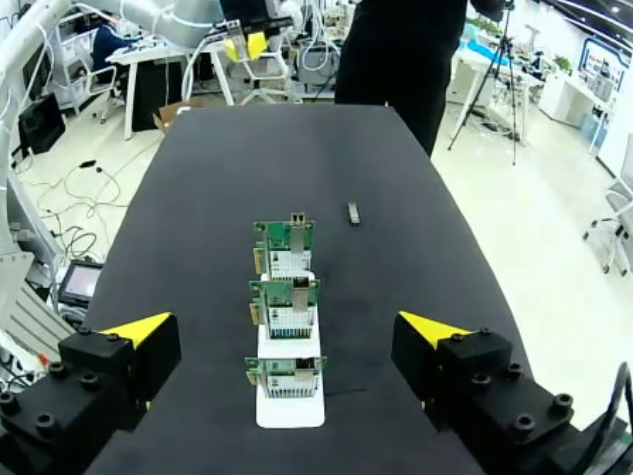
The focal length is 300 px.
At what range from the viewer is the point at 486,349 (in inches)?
2.96

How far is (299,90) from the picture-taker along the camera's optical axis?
99.56 inches

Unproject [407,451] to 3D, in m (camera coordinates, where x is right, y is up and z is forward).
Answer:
(0.112, -0.258, 0.279)

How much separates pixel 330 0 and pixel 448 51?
17.013 feet

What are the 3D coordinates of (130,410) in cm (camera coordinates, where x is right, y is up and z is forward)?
(-5.5, -5.5, 6.7)

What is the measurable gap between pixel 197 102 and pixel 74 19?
2.633 m

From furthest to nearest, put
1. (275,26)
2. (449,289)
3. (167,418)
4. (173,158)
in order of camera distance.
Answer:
(173,158) → (449,289) → (275,26) → (167,418)

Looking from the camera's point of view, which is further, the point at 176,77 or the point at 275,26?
the point at 176,77

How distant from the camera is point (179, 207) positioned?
21.14 inches

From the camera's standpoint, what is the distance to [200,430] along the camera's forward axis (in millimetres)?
287

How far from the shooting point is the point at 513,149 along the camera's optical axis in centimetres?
237.7

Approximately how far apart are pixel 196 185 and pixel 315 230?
273 mm

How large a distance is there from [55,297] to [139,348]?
3.488 ft

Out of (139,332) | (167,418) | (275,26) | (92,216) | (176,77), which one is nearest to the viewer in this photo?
(139,332)

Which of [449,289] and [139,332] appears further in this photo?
[449,289]

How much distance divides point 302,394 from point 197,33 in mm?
631

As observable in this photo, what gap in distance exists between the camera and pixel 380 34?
812mm

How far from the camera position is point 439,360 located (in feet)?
0.281

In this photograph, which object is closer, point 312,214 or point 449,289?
point 449,289

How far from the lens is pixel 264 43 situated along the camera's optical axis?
1.044ft

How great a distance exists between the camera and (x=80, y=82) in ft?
7.677

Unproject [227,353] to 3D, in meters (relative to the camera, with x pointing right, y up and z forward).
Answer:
(-0.114, -0.155, 0.362)

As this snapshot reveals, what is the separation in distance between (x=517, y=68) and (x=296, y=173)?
2.867m
